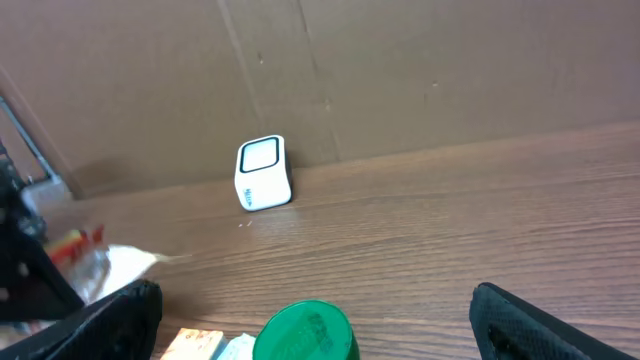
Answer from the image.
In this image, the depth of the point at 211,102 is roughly 67.0 centimetres.
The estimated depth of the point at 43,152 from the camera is 88.4 centimetres.
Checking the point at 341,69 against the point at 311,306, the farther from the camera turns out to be the point at 341,69.
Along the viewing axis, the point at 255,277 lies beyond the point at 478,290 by 31.3 centimetres.
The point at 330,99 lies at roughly 60.1 centimetres from the camera.
